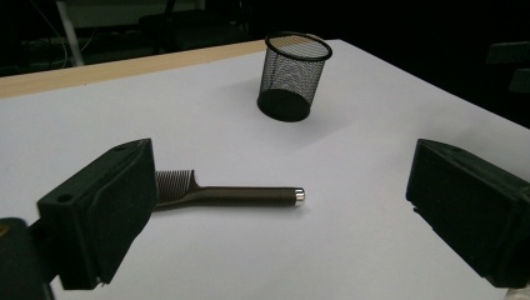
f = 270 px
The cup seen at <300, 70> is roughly 7.6cm across.
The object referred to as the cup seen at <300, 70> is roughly 12.8cm long.
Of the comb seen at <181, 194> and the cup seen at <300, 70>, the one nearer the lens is the comb.
